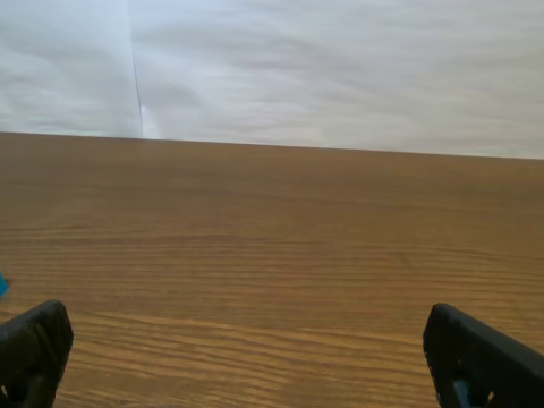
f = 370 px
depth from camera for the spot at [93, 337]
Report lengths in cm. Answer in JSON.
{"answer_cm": 28.8}
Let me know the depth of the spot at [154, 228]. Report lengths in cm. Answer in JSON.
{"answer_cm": 41.9}
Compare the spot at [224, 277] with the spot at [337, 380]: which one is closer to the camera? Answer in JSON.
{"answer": "spot at [337, 380]"}
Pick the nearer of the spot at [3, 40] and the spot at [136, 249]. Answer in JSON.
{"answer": "spot at [136, 249]"}
